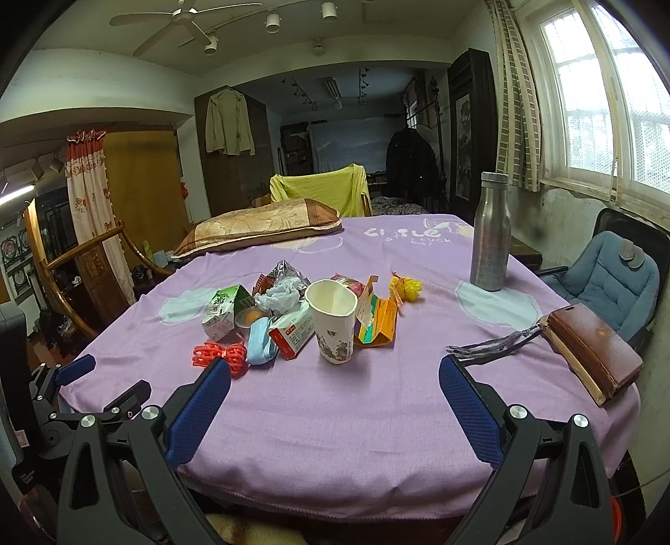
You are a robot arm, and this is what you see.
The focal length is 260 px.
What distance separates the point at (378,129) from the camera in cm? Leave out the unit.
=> 396.6
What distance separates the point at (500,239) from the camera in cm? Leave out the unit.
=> 37.4
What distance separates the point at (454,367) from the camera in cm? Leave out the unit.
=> 9.8
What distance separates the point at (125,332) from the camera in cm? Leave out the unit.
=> 39.1
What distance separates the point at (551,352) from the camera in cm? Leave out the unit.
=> 24.0
